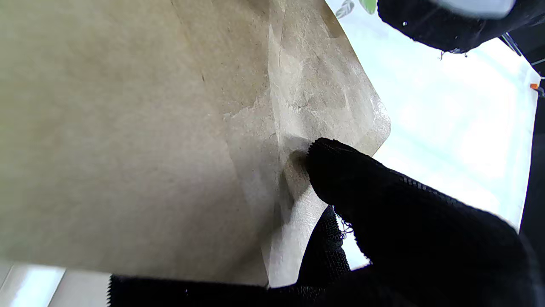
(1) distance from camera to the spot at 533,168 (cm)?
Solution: 76.8
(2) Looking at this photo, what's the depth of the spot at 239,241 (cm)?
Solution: 7.9
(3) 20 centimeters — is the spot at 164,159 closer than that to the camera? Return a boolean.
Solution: True
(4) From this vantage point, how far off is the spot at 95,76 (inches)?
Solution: 2.3
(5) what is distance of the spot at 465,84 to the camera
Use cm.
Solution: 75.4
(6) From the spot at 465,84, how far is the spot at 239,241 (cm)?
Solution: 97.5
